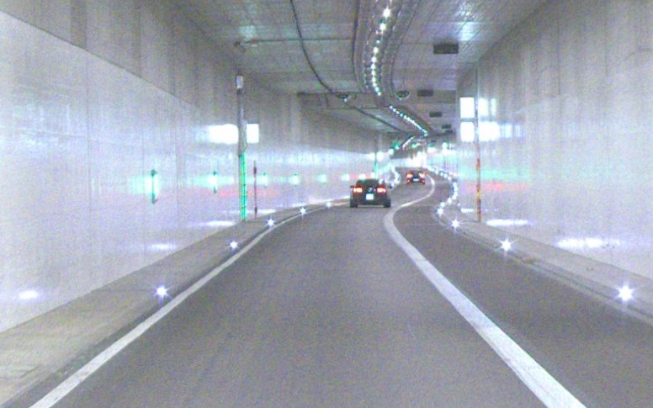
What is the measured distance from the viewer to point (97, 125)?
112 ft

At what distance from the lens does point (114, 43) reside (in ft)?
120

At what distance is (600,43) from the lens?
5220 centimetres

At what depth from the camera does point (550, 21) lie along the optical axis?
65.8 metres

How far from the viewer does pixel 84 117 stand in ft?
108

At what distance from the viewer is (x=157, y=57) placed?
44.7 m

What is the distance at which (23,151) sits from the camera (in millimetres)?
26771

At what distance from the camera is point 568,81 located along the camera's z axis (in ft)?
199
